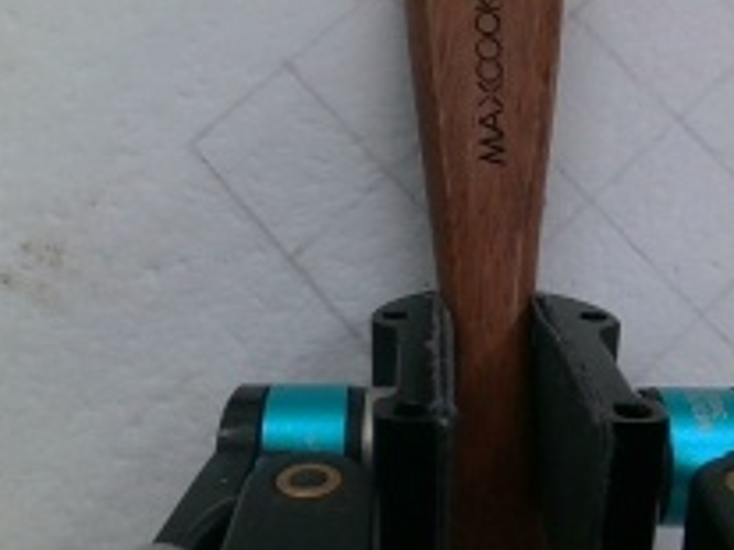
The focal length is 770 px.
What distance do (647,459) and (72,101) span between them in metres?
0.101

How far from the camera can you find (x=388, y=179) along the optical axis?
11.9cm

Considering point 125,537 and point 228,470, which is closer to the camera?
point 228,470

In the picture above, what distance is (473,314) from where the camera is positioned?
0.300ft

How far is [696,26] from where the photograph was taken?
0.122 metres

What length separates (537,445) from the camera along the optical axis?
88 mm

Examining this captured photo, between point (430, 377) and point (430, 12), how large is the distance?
0.047 metres

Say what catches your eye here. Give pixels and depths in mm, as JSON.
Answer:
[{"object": "dark brown wooden spoon", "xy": [484, 125], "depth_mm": 93}]

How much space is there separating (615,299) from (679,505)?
46mm

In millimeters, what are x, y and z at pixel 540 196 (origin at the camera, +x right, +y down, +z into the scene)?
(22, -10, 96)

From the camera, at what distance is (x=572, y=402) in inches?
3.00

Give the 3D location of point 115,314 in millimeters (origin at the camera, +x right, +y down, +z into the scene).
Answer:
(-37, 6, 117)

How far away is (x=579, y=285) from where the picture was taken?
11.4 cm

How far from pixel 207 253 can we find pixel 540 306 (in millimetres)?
52

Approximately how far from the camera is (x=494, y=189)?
0.093m

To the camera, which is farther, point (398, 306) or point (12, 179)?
point (12, 179)

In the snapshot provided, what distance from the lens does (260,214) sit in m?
0.119
